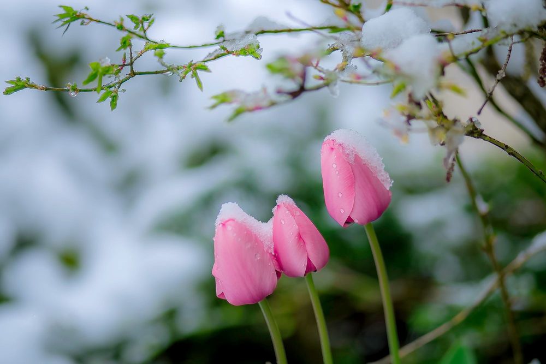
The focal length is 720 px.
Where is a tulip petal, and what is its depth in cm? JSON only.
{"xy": [337, 182], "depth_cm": 44.1}
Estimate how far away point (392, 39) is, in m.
0.413
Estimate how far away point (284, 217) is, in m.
0.432
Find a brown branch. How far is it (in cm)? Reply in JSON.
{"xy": [498, 76], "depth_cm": 37.9}
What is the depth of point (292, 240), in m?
0.430
